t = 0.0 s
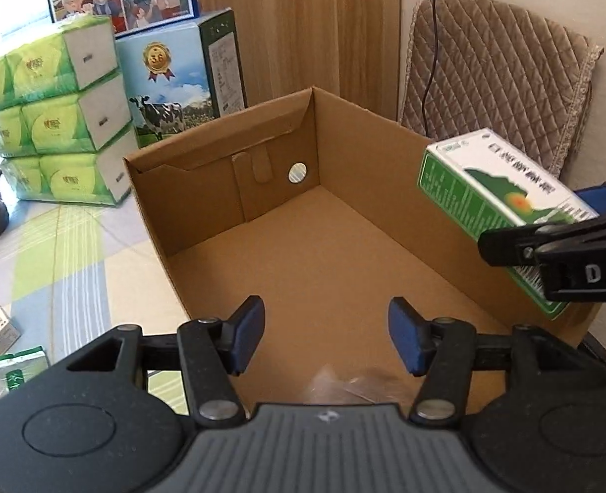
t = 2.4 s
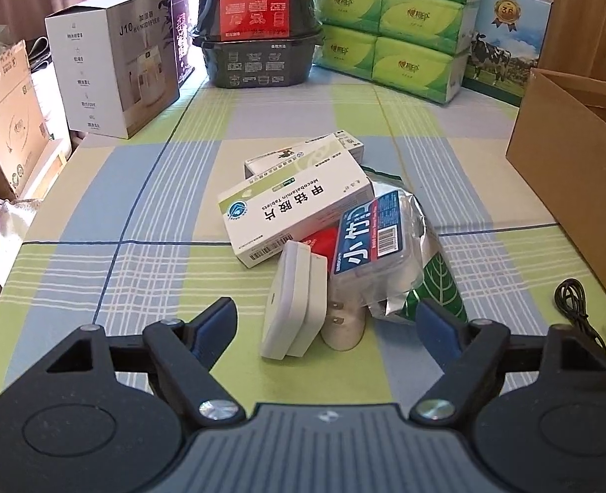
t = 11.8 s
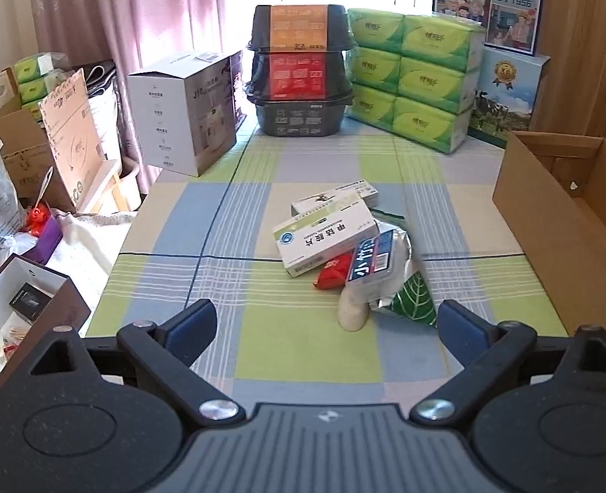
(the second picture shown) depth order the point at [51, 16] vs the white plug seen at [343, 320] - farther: point at [51, 16]
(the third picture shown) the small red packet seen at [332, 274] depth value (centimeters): 41.8
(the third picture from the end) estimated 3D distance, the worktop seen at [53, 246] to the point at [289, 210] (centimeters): 32.4
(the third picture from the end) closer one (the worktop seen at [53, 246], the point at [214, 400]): point at [214, 400]
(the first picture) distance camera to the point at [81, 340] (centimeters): 31.2
